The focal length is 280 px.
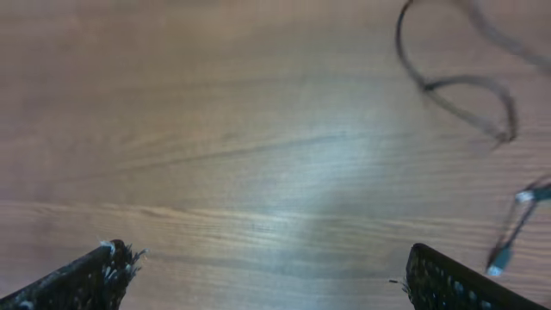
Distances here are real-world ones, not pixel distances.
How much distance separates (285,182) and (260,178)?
39 mm

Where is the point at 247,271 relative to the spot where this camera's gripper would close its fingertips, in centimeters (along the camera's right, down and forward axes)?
(-3.8, 14.1, 32.0)

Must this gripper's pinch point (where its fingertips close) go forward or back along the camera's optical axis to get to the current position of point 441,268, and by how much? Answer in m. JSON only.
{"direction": "back", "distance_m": 0.017}

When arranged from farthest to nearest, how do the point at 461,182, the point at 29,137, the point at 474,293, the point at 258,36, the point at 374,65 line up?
the point at 29,137 > the point at 258,36 > the point at 374,65 > the point at 461,182 > the point at 474,293

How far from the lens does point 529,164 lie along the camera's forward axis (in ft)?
1.204

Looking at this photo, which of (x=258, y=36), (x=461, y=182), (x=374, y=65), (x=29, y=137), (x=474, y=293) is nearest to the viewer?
(x=474, y=293)

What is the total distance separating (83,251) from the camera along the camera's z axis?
0.471 metres

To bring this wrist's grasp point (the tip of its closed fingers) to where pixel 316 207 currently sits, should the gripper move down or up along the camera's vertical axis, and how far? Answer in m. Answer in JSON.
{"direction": "down", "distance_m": 0.045}

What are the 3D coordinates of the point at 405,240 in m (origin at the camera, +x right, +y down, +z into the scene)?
(0.181, 0.119, 0.381)

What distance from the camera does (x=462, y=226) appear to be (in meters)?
0.370

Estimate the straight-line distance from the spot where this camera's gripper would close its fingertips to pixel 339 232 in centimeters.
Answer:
32.8

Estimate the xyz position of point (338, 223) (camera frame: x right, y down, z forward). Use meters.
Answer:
(0.094, 0.100, 0.401)

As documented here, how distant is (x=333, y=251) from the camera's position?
1.300 ft

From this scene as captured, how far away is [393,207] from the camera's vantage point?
0.390m

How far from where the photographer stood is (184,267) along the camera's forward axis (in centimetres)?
43.3

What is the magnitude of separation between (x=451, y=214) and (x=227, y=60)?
411mm

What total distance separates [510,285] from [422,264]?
389mm

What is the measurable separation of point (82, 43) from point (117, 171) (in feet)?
0.898

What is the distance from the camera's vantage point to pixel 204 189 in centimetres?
44.7

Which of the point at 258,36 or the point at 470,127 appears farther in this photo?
the point at 258,36

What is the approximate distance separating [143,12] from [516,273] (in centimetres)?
71.5

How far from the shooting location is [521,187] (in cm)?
36.5

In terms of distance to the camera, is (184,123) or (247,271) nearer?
(247,271)

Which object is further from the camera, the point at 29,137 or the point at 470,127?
the point at 29,137

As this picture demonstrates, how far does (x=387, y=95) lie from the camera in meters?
0.415

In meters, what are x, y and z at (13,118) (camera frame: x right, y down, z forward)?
(-0.511, -0.069, 0.545)

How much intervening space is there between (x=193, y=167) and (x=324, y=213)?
220mm
